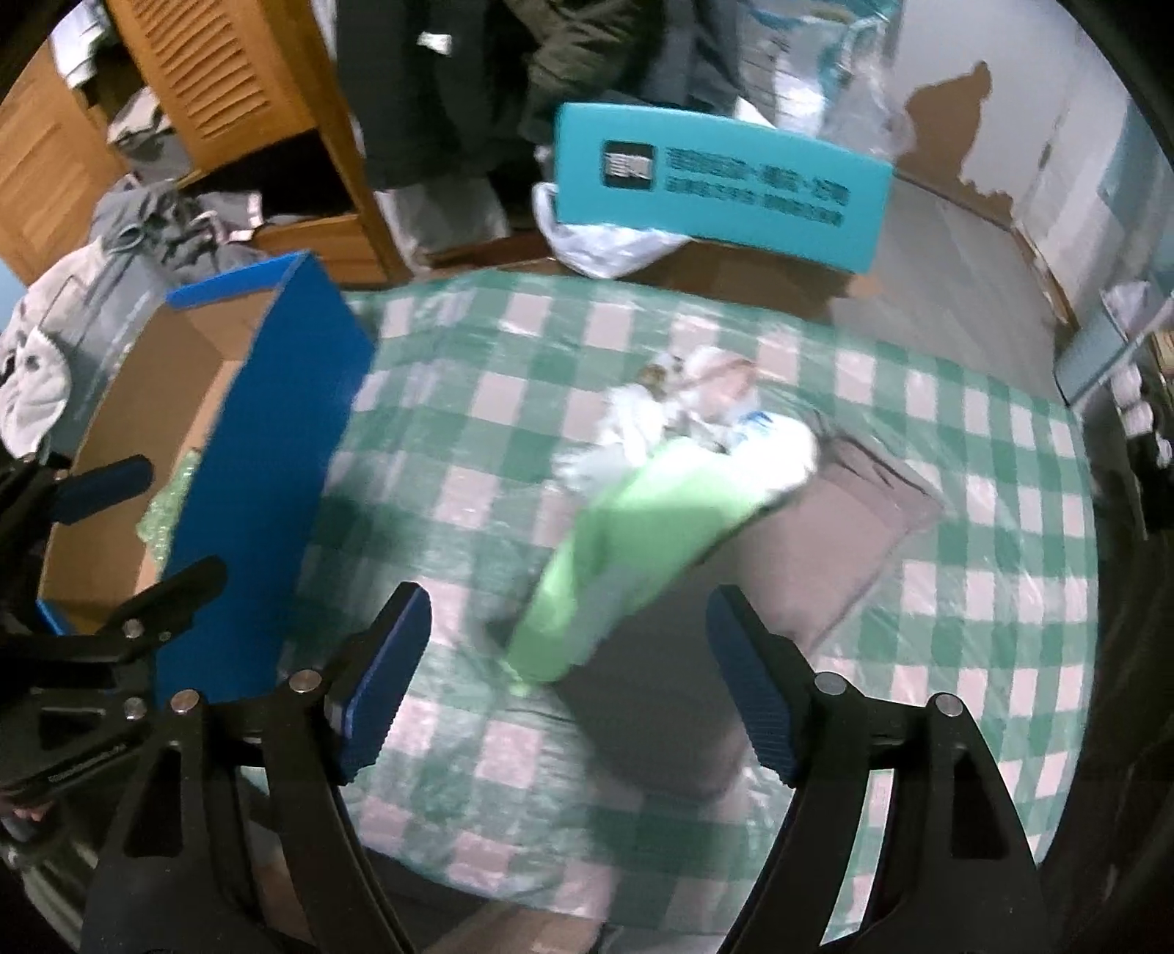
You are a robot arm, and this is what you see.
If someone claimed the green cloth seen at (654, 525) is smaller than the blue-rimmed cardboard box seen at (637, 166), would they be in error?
No

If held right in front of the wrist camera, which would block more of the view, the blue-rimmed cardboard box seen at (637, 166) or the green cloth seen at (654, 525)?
The blue-rimmed cardboard box

